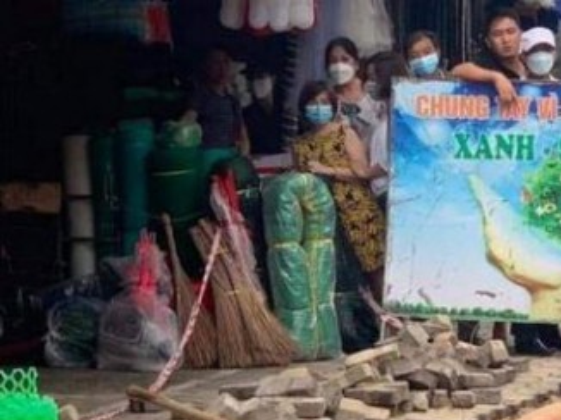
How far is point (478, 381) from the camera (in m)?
11.977
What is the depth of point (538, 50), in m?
14.438
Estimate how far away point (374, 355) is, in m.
11.777
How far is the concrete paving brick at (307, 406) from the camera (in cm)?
1014.8
